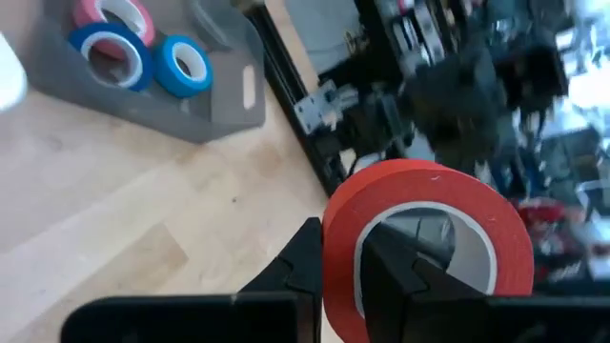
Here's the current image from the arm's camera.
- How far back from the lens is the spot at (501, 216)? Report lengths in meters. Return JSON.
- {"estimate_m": 0.090}
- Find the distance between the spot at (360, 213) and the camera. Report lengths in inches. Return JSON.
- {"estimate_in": 3.5}
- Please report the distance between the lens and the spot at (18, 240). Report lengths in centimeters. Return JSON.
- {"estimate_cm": 20.8}
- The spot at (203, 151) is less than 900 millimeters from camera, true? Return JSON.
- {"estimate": true}
